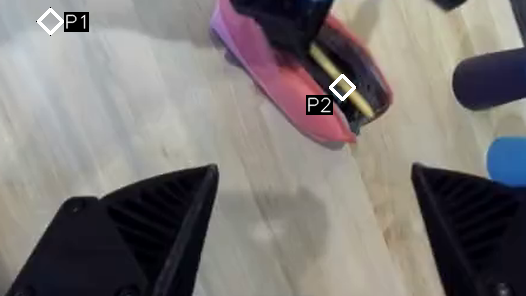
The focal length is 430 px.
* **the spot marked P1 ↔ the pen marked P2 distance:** 32 cm
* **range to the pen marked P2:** 47 cm
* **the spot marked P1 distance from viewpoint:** 48 cm
